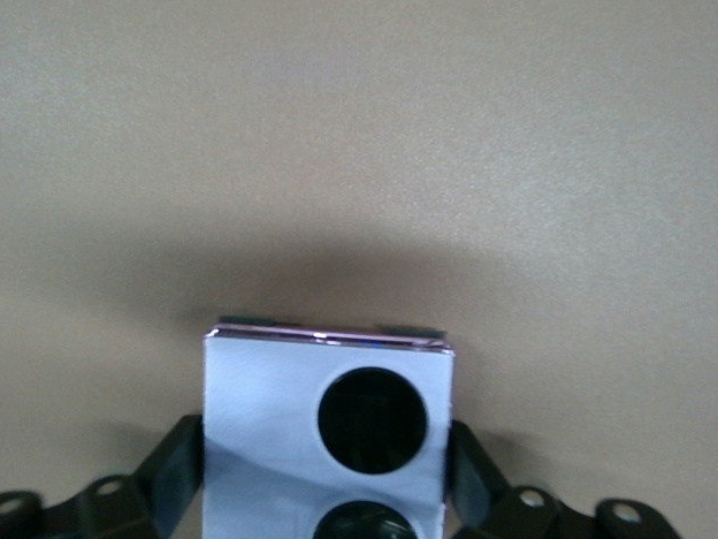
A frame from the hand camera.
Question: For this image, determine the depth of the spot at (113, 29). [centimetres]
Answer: 14 cm

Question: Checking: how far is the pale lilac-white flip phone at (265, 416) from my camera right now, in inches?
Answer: 5 in

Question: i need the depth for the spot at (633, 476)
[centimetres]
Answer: 14 cm

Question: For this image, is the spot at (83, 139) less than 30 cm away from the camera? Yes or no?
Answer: yes

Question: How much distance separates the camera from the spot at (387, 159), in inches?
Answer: 5 in

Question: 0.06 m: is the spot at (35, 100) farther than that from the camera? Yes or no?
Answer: yes

